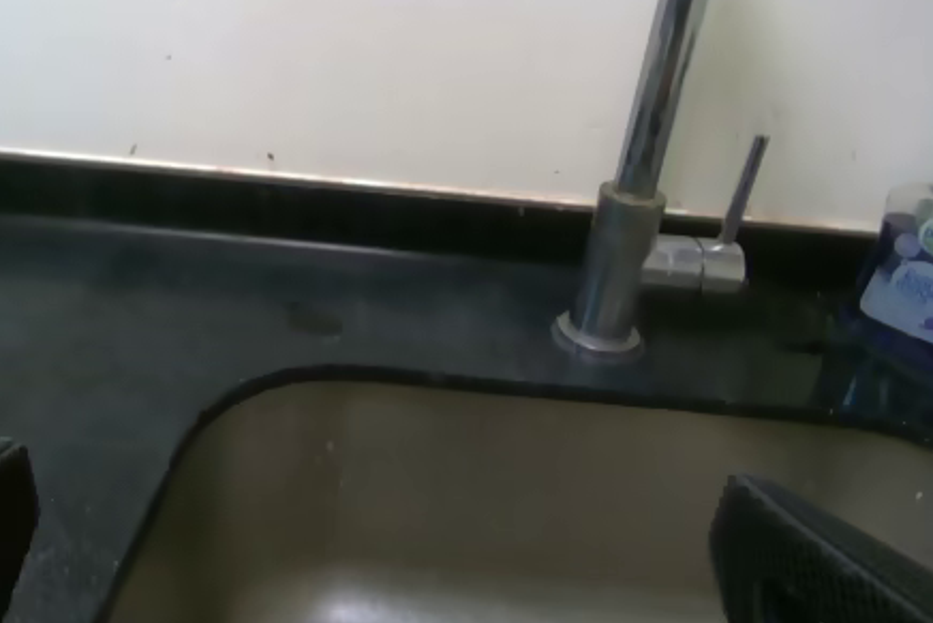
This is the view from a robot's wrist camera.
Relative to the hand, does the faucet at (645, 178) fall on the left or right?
Right

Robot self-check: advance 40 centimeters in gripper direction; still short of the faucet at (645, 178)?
Nope

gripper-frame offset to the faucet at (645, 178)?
Right by 14.2 centimeters / down by 7.1 centimeters / forward by 28.8 centimeters

